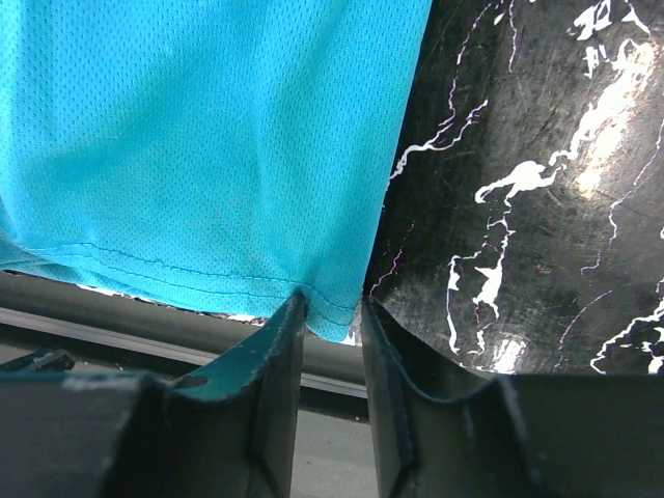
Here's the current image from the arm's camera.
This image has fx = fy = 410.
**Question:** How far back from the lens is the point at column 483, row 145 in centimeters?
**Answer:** ~11.7 cm

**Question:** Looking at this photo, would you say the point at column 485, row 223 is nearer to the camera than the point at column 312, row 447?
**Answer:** Yes

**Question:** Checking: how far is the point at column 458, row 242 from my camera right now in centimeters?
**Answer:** ~13.4 cm

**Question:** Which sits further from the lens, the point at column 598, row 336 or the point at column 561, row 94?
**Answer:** The point at column 598, row 336

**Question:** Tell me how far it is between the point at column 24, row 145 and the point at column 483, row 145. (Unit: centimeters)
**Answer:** ~12.4 cm

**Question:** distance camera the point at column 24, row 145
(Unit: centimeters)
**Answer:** ~10.4 cm

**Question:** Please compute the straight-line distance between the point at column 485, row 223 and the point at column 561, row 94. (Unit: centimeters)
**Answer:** ~4.1 cm

